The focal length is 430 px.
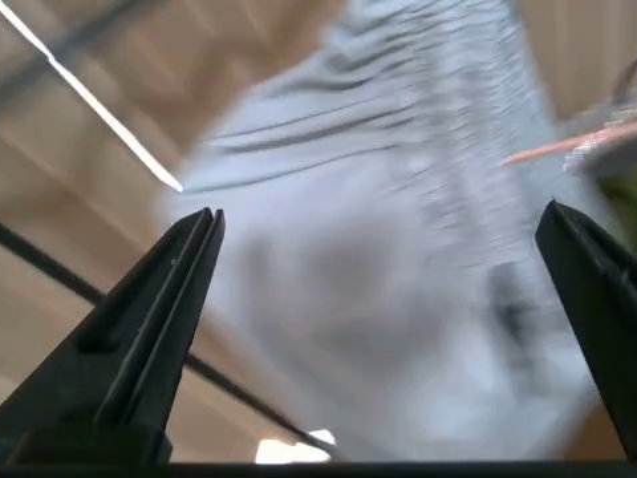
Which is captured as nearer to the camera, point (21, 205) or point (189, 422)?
point (21, 205)

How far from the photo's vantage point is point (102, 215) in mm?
753

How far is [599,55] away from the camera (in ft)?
3.91

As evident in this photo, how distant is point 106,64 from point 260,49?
0.775 ft

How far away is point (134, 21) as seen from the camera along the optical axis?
0.63 m

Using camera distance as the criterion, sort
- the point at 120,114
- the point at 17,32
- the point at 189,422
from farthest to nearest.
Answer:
the point at 189,422
the point at 120,114
the point at 17,32

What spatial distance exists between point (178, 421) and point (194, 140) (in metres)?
0.64

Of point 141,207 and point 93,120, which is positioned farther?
point 141,207

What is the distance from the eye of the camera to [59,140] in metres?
0.65

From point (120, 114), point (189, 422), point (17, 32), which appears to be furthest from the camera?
point (189, 422)

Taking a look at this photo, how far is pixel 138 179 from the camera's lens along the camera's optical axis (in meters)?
0.70

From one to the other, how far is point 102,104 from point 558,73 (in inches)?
44.09

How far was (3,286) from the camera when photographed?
0.70 meters

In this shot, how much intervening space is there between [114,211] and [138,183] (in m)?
0.08

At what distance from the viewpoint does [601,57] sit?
120.3 centimetres

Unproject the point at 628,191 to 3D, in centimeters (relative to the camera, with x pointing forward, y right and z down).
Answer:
(73.2, 55.3, -8.4)

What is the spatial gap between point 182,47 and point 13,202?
1.077 feet

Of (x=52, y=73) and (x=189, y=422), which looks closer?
(x=52, y=73)

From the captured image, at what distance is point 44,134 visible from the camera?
63.8 centimetres

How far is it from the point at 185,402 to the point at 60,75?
719 mm

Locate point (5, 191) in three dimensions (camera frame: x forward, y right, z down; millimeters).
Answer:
(637, -434, -66)

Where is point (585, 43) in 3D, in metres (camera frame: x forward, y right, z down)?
(1.142, 0.739, -0.541)

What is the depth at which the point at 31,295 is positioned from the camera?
0.73 meters
